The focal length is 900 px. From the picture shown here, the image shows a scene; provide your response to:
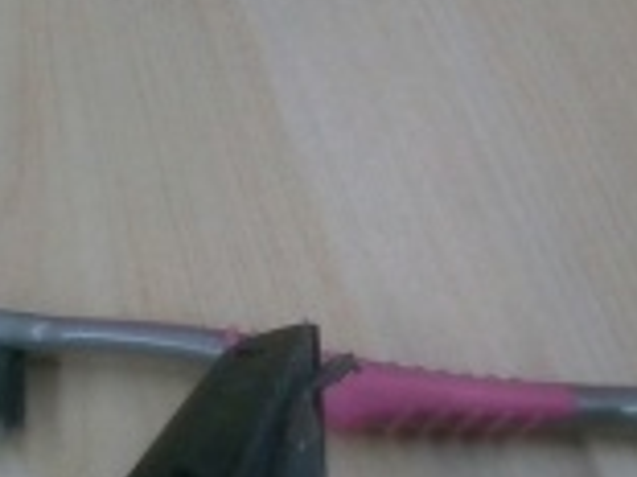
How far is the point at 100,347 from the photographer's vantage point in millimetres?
134

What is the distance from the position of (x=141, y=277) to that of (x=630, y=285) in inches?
3.12

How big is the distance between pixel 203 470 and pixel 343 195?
8.7 cm

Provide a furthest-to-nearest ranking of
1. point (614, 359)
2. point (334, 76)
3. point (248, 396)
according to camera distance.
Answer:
1. point (334, 76)
2. point (614, 359)
3. point (248, 396)

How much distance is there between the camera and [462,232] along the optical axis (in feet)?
0.489

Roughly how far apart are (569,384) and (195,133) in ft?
0.243

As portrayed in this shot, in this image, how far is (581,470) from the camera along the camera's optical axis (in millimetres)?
132

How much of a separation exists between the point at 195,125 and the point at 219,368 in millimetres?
76

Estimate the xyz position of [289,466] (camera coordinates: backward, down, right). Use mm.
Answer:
(-85, 22, -3)

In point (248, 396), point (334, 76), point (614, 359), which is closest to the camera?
point (248, 396)

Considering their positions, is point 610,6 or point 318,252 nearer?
point 318,252

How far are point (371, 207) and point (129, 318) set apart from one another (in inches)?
1.66

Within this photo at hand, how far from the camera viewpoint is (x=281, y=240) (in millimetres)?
148

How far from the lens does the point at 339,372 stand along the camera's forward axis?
131mm

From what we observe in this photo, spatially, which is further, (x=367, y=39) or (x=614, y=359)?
(x=367, y=39)

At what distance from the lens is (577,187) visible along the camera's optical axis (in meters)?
0.153

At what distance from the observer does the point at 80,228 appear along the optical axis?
0.489ft

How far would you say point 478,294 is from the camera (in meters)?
0.144

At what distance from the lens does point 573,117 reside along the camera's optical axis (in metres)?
0.159

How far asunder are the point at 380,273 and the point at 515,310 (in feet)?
0.075

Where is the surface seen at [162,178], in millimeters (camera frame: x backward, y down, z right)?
(-153, -9, -24)

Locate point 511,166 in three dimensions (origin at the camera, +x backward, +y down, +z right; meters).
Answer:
(-0.154, -0.013, 0.034)
